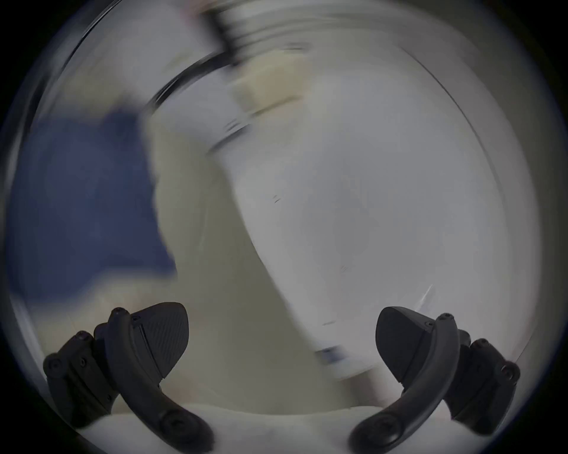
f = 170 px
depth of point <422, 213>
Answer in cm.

95.7

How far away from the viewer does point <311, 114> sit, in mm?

1105

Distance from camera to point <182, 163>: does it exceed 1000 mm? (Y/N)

N

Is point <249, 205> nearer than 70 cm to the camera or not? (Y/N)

N

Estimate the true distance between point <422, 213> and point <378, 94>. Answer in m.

1.066

